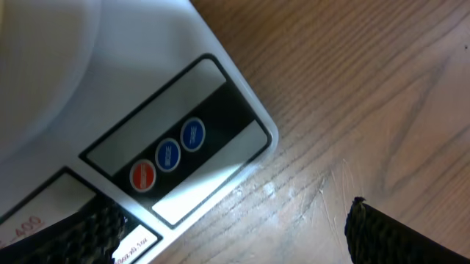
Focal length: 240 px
(1) Find how much the white scale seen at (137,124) is above or below the end effector axis, per the wrist camera. (Unit: meters) Positive means up.
Solution: 0.032
(2) Tell me the sideways distance I'd have to cover to line up with the white scale. (Unit: meters) Use signs: + is right.
Solution: -0.040
